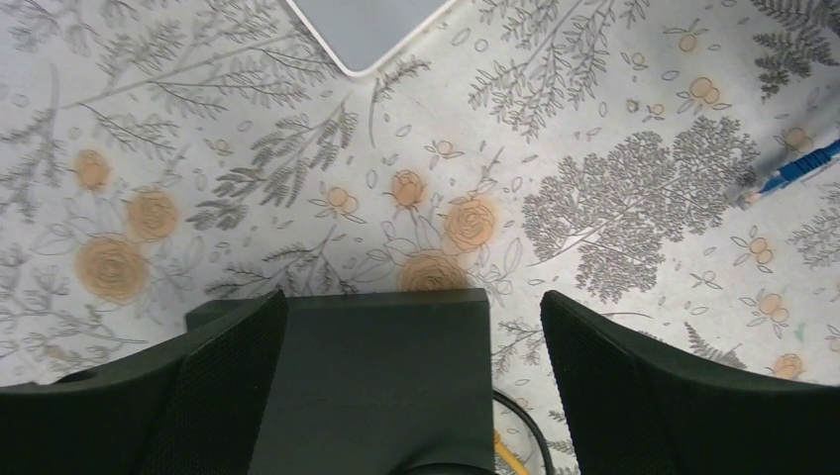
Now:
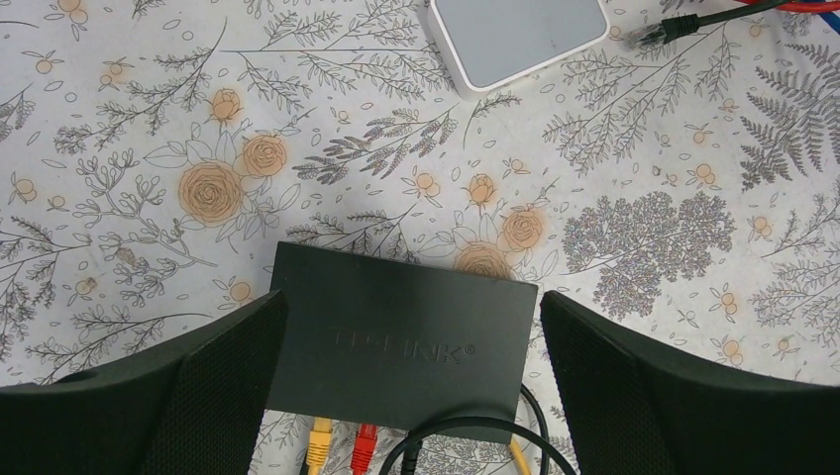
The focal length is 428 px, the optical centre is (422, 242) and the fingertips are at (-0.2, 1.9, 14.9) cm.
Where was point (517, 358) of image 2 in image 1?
[481, 381]
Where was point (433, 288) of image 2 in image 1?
[370, 323]
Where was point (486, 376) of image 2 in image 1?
[449, 408]
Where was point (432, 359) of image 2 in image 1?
[384, 404]
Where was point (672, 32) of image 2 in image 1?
out of view
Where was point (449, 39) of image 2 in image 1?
[304, 17]
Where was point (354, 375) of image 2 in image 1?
[306, 436]
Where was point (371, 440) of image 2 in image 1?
out of view
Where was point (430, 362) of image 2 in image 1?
[383, 407]
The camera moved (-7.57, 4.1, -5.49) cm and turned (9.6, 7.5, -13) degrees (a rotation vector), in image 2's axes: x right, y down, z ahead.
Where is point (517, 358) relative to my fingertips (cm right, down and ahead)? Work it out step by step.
In image 1: (481, 381)
Lens distortion: small
Without the rotation = (481, 381) rotated by (-9.6, -7.5, 13) degrees = (384, 468)
Shift in x = 384 - 517 = -133 px
Pixels from centre = 384 - 422 = -38 px
Depth = (focal length * move right - pixels from centre * move ahead) / shift = (428 * (-7.57) - (-38) * (-5.49)) / (-133) = (-3239.96 - 208.62) / (-133) = -3448.58 / (-133) = 25.9 cm
Right of the camera = (x - centre x) * depth / focal length = (517 - 422) * 25.9 / 428 = 5.7 cm
Down from the camera = (y - centre y) * depth / focal length = (358 - 242) * 25.9 / 428 = 7.0 cm
Offset = (right, down, depth) - fingertips = (5.7, 7.0, 25.9) - (-0.2, 1.9, 14.9) = (5.9, 5.1, 11.0) cm
Between the fingers? no
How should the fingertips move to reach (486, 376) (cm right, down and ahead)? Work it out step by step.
In image 1: (449, 408)
Lens distortion: small
Without the rotation = (449, 408) rotated by (-9.6, -7.5, 13) degrees = (343, 493)
Shift in x = 343 - 486 = -143 px
Pixels from centre = 343 - 422 = -79 px
Depth = (focal length * move right - pixels from centre * move ahead) / shift = (428 * (-7.57) - (-79) * (-5.49)) / (-143) = (-3239.96 - 433.71) / (-143) = -3673.67 / (-143) = 25.7 cm
Right of the camera = (x - centre x) * depth / focal length = (486 - 422) * 25.7 / 428 = 3.8 cm
Down from the camera = (y - centre y) * depth / focal length = (376 - 242) * 25.7 / 428 = 8.0 cm
Offset = (right, down, depth) - fingertips = (3.8, 8.0, 25.7) - (-0.2, 1.9, 14.9) = (4.0, 6.1, 10.8) cm
Between the fingers? no
